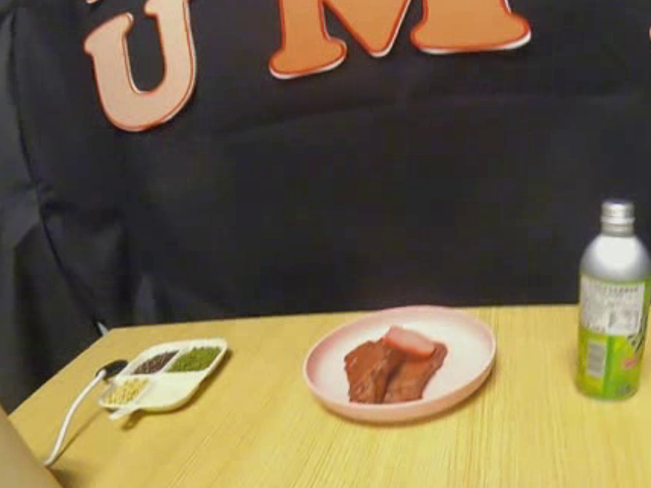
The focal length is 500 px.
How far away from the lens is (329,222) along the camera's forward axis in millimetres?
779

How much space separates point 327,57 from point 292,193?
252 mm

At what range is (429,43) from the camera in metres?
0.603

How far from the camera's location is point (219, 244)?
3.008 ft

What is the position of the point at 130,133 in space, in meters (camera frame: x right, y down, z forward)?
(-0.390, -0.273, 0.920)

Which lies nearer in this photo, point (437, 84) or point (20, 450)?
point (20, 450)

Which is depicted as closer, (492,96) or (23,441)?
(23,441)

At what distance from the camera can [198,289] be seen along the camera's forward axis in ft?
3.282

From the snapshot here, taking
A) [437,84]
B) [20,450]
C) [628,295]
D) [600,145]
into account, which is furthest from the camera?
[437,84]

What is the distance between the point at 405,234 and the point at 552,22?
1.323 ft

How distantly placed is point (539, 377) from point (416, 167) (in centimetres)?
38.3

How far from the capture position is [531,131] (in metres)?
0.586

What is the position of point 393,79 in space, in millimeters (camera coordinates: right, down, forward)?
(76, -261, 646)

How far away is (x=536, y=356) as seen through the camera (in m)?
0.443

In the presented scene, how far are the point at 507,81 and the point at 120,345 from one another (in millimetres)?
751

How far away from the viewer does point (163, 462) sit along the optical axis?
1.413 feet

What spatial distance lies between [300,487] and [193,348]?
35.3cm

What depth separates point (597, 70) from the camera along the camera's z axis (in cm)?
51.9

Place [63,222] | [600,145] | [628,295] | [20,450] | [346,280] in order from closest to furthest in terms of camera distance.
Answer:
[628,295] → [20,450] → [600,145] → [346,280] → [63,222]

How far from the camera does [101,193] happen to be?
1.036 m

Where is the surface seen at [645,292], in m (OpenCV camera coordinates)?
(0.233, 0.029, 0.314)

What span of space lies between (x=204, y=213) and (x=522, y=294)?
0.572 meters

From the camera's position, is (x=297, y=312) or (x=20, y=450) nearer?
(x=20, y=450)
